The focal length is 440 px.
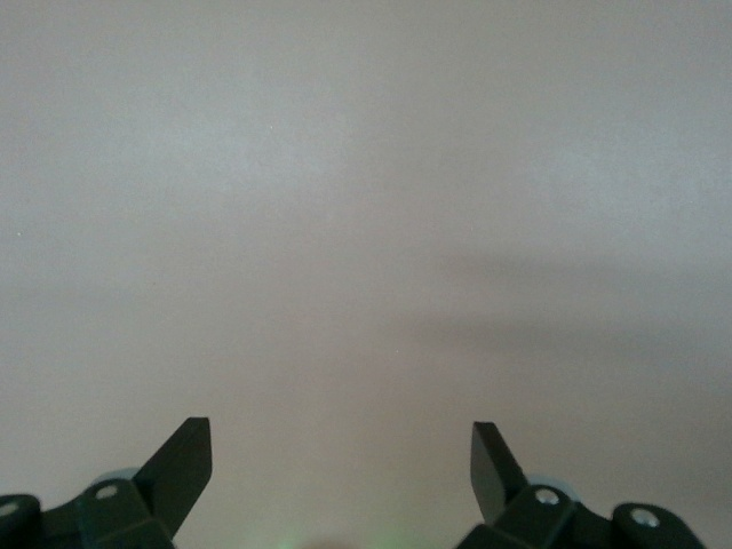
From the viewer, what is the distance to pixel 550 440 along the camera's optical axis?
0.635 m

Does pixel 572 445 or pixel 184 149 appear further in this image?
pixel 572 445

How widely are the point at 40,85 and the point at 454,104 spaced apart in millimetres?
544

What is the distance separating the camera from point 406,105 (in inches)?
22.47

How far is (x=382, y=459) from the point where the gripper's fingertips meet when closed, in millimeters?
525

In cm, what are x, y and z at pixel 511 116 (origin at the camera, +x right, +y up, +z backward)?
(18.3, 21.1, -56.9)

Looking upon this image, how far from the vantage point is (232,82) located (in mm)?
573

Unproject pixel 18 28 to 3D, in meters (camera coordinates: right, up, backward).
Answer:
(-0.452, 0.324, -0.570)

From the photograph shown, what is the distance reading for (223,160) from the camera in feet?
1.931

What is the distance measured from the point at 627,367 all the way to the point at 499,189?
309 mm

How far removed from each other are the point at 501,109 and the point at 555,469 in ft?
1.678

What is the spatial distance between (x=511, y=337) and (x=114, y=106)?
0.618 meters

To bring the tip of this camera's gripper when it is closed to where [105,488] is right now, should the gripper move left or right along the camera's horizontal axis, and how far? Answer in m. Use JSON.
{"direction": "left", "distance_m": 0.051}

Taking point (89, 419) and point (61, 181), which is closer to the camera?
point (61, 181)

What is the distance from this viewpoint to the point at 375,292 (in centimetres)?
61.0

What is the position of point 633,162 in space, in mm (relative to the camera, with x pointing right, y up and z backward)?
(343, 152, -573)

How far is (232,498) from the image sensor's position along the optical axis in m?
0.666

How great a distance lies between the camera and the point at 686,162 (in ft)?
1.871

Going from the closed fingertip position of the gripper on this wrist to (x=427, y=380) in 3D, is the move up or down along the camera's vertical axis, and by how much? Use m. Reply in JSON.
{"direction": "down", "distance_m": 0.080}

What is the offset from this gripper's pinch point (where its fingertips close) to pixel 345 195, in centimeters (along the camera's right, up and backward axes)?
(-2.1, 17.5, -42.6)

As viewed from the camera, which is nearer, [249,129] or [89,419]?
[249,129]

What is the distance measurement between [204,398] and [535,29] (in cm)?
66.9

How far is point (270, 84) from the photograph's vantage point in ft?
1.874

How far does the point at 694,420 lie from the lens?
62.2 centimetres

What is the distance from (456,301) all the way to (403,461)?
0.250 meters
